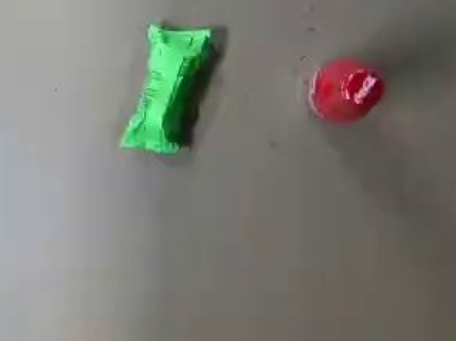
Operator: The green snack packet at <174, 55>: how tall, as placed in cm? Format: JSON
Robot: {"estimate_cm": 4.4}
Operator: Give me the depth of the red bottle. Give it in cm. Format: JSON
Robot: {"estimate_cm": 41.3}
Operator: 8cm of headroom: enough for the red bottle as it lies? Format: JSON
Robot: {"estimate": false}
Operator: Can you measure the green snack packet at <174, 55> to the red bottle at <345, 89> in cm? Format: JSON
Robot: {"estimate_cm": 19.1}
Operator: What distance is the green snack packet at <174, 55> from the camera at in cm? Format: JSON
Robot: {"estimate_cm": 55.0}
